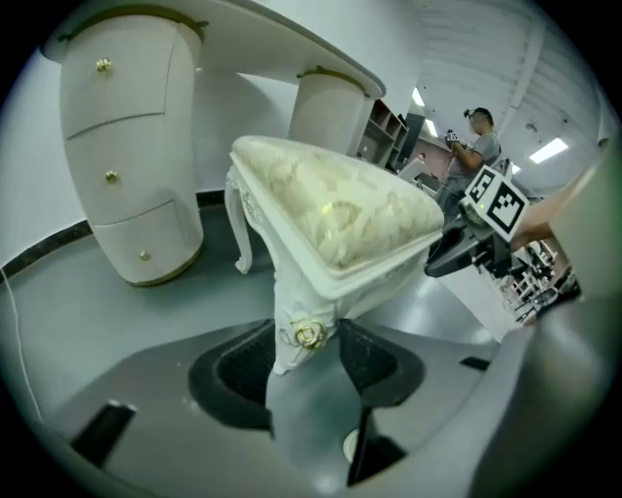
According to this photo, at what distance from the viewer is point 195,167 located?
0.61 meters

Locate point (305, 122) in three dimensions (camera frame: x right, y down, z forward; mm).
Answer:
(-21, -491, 463)

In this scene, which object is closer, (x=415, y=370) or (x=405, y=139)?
(x=415, y=370)

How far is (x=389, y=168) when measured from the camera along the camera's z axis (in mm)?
1534

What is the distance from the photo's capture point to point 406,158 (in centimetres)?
174.1

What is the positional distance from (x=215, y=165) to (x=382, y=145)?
156.1 cm

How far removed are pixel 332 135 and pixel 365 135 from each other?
3.000 ft

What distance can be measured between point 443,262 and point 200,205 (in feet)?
3.57

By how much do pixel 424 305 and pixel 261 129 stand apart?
49.97 inches

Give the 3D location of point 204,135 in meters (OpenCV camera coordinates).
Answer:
(-0.535, -0.569, 0.529)

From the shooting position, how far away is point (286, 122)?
0.71 metres

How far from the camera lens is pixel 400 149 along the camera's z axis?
1428mm

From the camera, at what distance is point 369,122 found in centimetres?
94.0

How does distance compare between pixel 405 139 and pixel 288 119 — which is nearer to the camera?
pixel 288 119

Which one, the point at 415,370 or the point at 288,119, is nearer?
the point at 415,370

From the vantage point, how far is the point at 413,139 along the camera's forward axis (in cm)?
149.5

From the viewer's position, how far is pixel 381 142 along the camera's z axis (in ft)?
4.03
